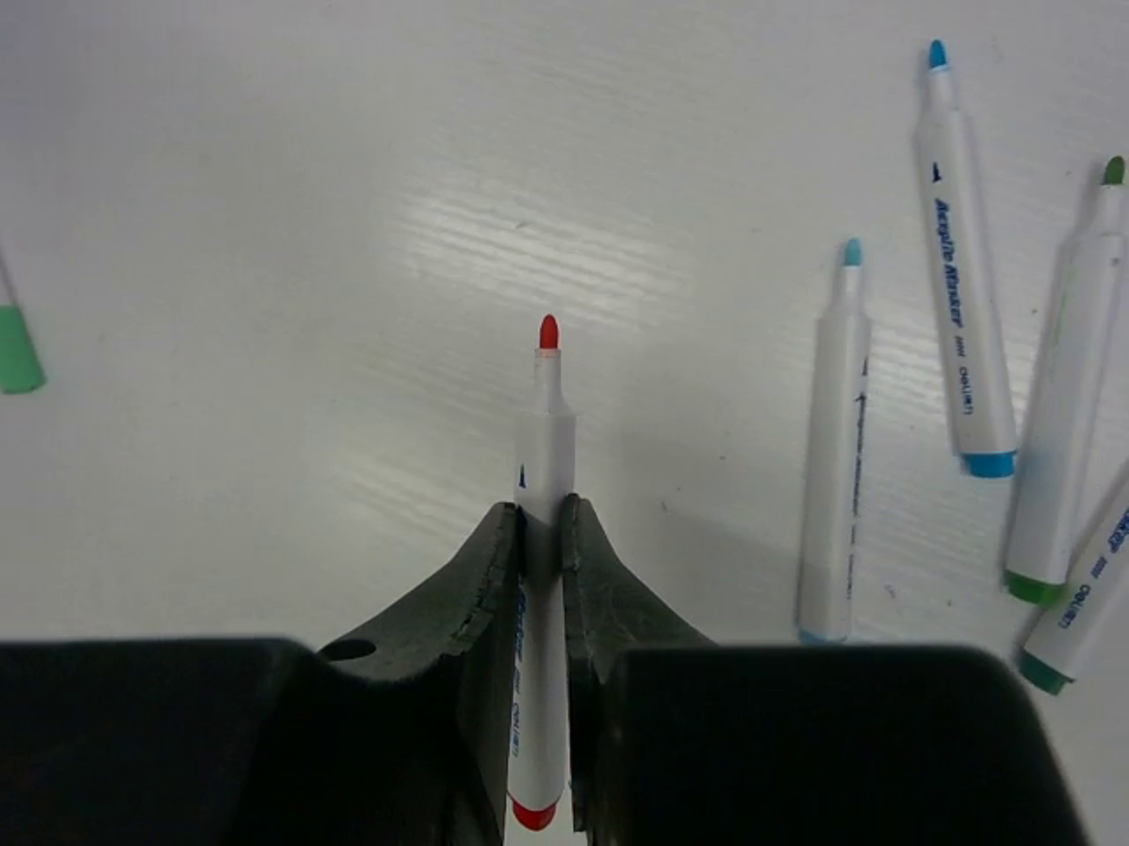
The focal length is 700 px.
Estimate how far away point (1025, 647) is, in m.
0.180
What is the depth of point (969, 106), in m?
0.178
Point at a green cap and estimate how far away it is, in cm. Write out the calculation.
Pixel: (22, 374)
Endpoints: (22, 318), (22, 392)
Span in the image = 392 − 318 = 74 px
Real span ≈ 2.7 cm
Distance = focal length × real span ÷ span in the image = 700 × 2.7 ÷ 74 = 25.5 cm
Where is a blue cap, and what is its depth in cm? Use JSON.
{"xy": [985, 466], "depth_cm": 17.8}
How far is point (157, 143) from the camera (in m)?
0.232
